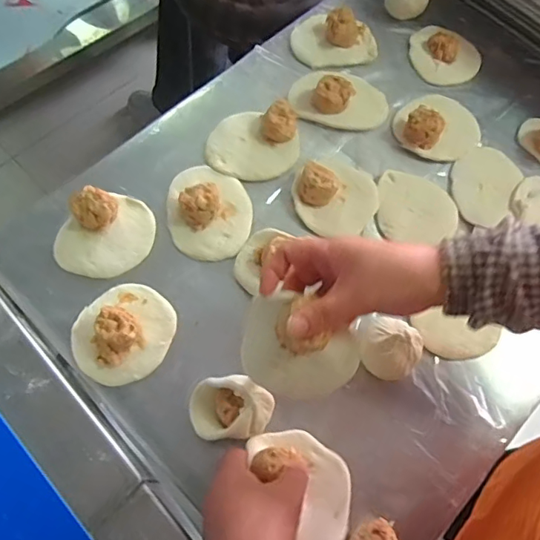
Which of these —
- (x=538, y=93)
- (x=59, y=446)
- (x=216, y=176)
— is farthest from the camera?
(x=538, y=93)

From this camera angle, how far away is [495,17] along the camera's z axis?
64.7 cm

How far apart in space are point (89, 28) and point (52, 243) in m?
1.36

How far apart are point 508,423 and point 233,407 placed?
0.25 meters

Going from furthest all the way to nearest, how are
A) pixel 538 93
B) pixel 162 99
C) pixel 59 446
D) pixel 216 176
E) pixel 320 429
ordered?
pixel 162 99
pixel 538 93
pixel 216 176
pixel 320 429
pixel 59 446

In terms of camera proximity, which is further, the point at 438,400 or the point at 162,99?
the point at 162,99

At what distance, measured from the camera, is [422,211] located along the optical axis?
1.777 ft

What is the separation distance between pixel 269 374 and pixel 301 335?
0.210 ft

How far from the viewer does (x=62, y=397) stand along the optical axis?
42.4 cm

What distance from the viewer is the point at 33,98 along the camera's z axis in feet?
4.84

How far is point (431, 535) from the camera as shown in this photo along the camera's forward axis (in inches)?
16.87

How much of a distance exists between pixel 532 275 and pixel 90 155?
135.0 centimetres

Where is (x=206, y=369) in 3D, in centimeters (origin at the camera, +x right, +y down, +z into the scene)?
(-5.9, 9.2, 47.5)

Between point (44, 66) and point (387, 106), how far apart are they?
1.20 m

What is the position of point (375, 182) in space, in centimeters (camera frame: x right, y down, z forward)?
(11.6, -9.6, 56.0)

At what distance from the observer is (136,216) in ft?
1.71

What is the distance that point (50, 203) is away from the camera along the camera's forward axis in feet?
1.74

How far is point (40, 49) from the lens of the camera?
142.1cm

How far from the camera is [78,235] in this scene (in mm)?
512

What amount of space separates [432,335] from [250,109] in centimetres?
32.3

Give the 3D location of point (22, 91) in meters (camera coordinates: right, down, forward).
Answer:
(-0.703, -0.507, 1.452)

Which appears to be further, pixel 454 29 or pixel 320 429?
pixel 454 29
